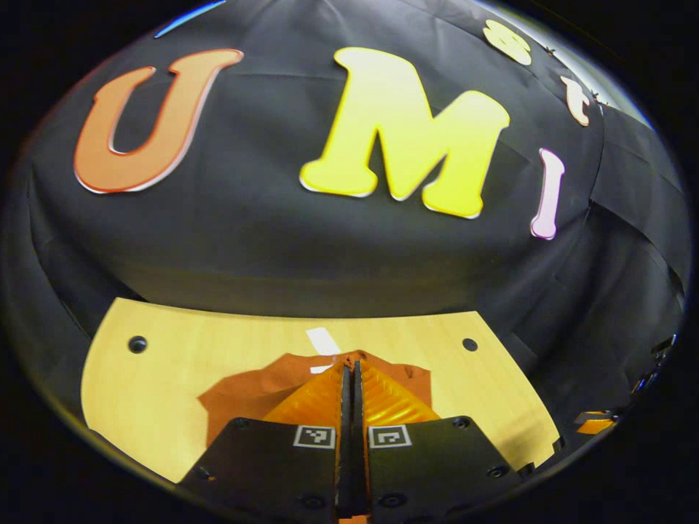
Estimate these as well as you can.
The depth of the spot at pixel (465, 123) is 295 millimeters.
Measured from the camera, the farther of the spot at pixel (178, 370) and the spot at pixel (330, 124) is the spot at pixel (178, 370).
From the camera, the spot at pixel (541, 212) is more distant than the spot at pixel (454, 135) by 136 millimeters.
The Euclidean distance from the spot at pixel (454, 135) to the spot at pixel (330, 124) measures 207 millimeters.
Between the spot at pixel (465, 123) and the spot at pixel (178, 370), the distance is 747 millimeters.
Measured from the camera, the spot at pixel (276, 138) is 277 millimeters away.
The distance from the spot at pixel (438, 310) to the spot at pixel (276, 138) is 605 millimeters.
